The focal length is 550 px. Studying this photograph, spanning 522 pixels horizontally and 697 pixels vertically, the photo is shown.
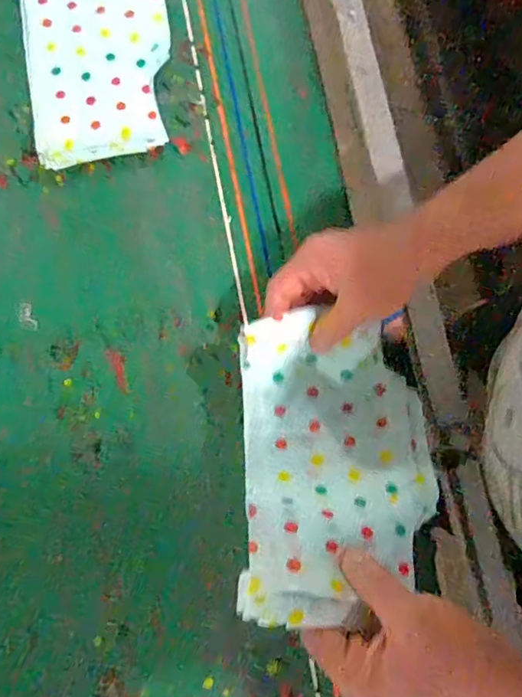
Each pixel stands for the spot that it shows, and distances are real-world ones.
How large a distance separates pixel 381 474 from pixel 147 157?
0.393 metres

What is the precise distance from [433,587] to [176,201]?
0.429 metres

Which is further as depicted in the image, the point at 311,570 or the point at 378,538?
the point at 378,538

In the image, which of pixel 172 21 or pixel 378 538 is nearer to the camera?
pixel 378 538

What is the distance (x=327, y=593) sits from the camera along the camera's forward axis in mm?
349

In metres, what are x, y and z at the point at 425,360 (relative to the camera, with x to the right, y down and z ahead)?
(0.143, 0.012, 0.461)

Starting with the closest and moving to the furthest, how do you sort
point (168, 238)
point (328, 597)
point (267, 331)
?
point (328, 597)
point (267, 331)
point (168, 238)

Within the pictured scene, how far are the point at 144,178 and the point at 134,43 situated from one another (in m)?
0.138

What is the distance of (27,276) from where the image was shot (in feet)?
1.931

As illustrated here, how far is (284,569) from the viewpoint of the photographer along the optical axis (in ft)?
1.168

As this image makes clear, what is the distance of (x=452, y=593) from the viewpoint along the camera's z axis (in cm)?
38.4

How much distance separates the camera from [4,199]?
1.979ft

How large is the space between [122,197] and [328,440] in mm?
333

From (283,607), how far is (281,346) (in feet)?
0.633

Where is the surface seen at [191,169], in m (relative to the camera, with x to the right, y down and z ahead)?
(-0.067, -0.180, 0.577)

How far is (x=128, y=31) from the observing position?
59.3cm

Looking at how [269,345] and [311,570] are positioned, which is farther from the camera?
[269,345]

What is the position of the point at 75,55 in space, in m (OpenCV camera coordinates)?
(-0.184, -0.295, 0.593)

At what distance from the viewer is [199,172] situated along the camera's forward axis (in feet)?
1.887

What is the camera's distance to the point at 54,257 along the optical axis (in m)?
0.588

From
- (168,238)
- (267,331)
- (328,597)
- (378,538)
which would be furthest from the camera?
(168,238)

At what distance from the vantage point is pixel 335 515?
0.399 m

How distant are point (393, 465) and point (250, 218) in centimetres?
27.9
